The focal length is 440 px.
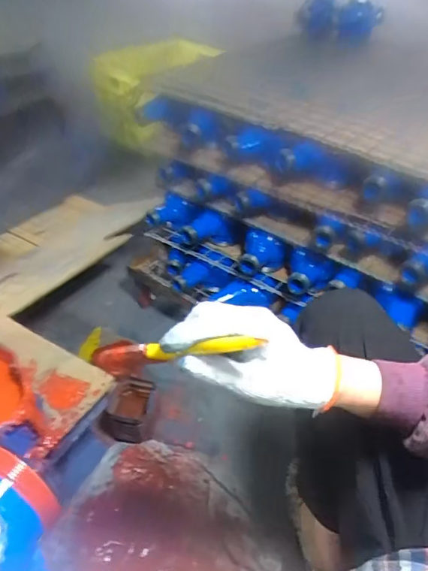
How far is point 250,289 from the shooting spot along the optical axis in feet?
2.879

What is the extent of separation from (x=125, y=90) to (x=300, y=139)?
1.414ft

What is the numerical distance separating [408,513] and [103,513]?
1.581 ft

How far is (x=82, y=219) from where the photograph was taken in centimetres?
123.8

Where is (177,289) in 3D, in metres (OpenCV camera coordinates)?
(-0.078, 0.009, 0.939)

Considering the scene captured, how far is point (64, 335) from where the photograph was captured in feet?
3.513

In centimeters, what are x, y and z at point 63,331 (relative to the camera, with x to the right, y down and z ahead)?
(-36.6, 11.2, 107.0)

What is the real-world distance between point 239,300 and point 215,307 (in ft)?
1.657

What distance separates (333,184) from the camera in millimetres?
735

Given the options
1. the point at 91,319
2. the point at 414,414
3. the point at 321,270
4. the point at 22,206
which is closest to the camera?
the point at 414,414

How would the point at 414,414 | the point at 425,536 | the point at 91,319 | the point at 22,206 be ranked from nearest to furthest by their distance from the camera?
1. the point at 414,414
2. the point at 425,536
3. the point at 91,319
4. the point at 22,206

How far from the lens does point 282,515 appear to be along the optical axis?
0.717 meters

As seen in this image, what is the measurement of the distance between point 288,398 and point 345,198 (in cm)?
46.8

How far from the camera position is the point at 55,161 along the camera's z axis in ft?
3.965

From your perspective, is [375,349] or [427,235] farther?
[375,349]

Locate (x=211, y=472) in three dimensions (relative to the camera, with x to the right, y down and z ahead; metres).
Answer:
(-0.005, 0.328, 0.773)

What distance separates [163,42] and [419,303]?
1.915ft

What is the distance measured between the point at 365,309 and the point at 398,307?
57 mm

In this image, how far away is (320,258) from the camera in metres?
0.781

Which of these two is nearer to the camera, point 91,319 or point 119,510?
point 119,510

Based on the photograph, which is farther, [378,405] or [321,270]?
[321,270]

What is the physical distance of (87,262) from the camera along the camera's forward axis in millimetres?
913

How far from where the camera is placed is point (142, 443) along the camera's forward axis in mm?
791
